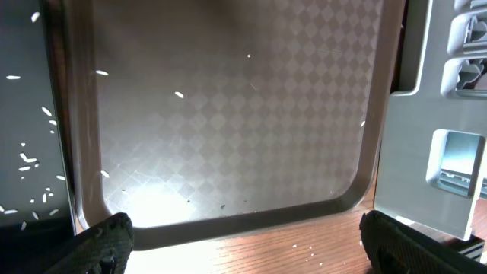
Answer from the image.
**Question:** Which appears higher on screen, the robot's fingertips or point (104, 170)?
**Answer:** point (104, 170)

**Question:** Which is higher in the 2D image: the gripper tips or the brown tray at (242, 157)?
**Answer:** the brown tray at (242, 157)

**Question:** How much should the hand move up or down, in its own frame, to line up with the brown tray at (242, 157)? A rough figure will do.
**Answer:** down 2 inches

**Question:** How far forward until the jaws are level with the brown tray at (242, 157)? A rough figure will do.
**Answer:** 5 inches

